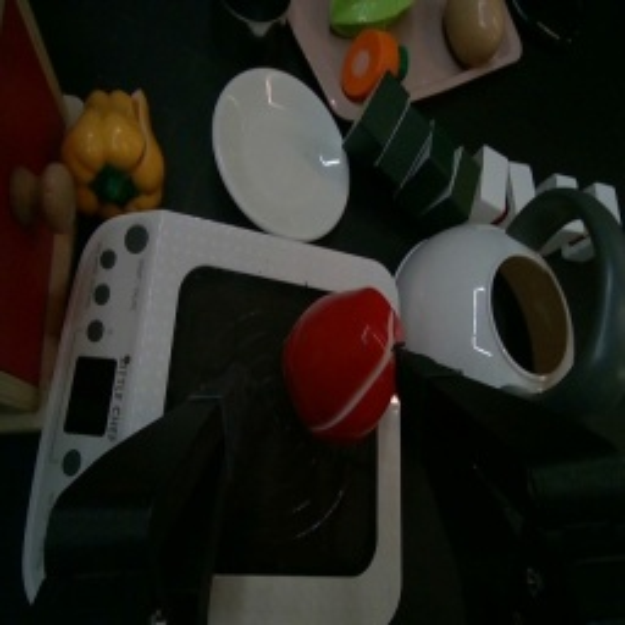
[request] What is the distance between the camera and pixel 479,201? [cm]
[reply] 25.9 cm
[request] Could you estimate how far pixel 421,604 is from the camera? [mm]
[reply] 241 mm
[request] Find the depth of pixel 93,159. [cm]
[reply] 19.0 cm
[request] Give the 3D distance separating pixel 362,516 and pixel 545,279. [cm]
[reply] 15.0 cm
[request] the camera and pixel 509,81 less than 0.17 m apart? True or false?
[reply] false
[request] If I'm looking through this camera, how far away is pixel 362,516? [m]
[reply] 0.195 m
